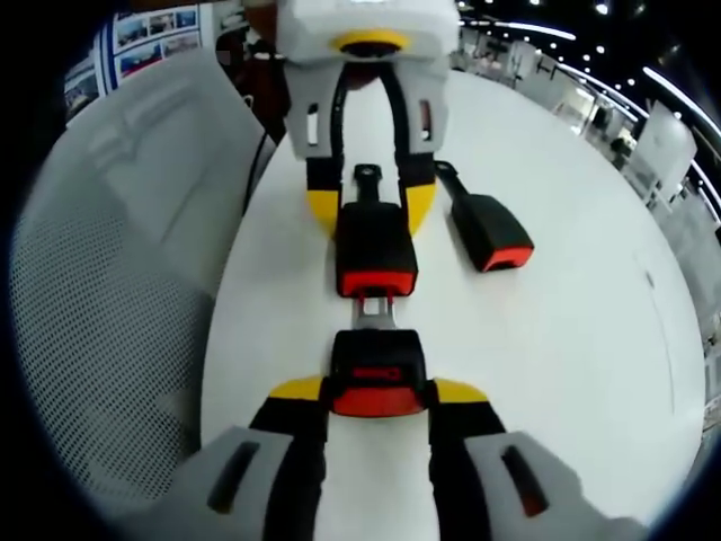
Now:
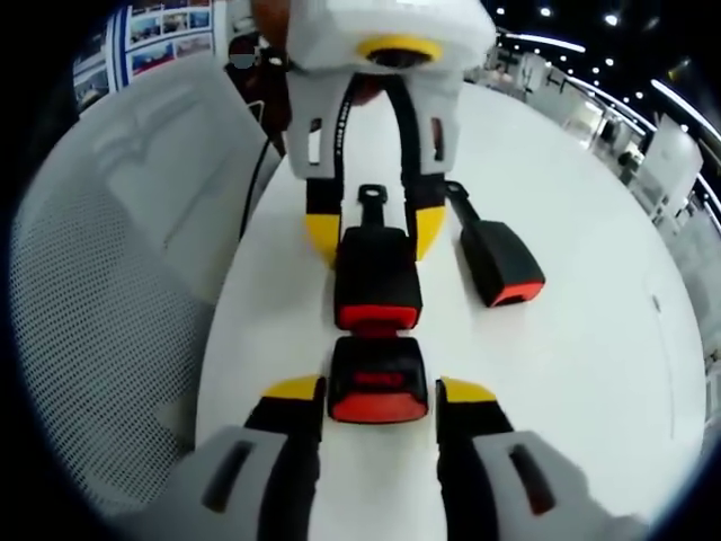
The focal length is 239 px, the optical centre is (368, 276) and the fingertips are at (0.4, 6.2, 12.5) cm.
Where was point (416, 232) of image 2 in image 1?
[408, 203]
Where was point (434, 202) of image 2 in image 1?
[425, 180]
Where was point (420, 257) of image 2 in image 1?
[414, 229]
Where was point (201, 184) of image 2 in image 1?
[197, 176]
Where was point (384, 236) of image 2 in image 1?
[380, 208]
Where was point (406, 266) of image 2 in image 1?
[401, 234]
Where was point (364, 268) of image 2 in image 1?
[362, 235]
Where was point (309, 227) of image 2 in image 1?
[310, 202]
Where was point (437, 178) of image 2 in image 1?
[426, 157]
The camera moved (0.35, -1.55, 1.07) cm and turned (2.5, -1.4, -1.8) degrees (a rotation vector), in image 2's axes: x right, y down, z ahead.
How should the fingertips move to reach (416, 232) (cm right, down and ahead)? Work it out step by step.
Same point in image 1: (408, 203)
Lens distortion: too large to triangulate
Depth by eye ≈ 15.3 cm
Right of the camera ≈ 3.2 cm
Down from the camera ≈ -2.9 cm
Offset = (right, down, depth) - fingertips = (3.2, -2.9, 15.3) - (0.4, 6.2, 12.5) = (2.8, -9.1, 2.8) cm
Is that point where the fingertips would close? no
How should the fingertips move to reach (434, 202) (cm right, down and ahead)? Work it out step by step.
Same point in image 1: (425, 180)
Lens distortion: too large to triangulate
Depth by eye ≈ 14.0 cm
Right of the camera ≈ 4.1 cm
Down from the camera ≈ -4.6 cm
Offset = (right, down, depth) - fingertips = (4.1, -4.6, 14.0) - (0.4, 6.2, 12.5) = (3.7, -10.8, 1.5) cm
Is that point where the fingertips would close? no
